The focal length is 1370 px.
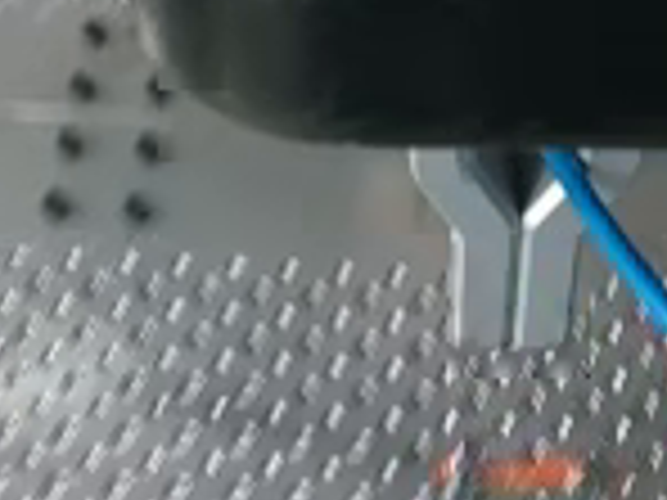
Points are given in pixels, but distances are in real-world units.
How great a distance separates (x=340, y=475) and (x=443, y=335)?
2.57 inches

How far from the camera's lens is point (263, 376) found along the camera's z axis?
1.595 feet

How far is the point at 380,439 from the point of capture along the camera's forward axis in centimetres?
47.1

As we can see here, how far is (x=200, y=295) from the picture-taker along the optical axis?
0.506 m

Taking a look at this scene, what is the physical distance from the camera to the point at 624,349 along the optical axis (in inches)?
19.24

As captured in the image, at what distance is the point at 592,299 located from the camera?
502mm

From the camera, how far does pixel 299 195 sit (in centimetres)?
52.9

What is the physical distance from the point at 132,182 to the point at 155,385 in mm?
90

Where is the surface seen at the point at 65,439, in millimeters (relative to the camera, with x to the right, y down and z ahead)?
(-91, 64, 473)

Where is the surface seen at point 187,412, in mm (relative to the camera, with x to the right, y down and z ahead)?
(-51, 56, 479)

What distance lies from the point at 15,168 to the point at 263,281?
11.0 cm

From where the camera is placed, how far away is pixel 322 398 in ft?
1.577

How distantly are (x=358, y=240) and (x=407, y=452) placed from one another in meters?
0.089

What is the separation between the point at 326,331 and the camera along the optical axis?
49.6cm

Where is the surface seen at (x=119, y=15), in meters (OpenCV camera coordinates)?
(-0.090, -0.099, 0.582)

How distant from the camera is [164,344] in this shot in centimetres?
49.4

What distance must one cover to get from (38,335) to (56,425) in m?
0.037

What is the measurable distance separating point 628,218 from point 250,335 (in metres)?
0.152
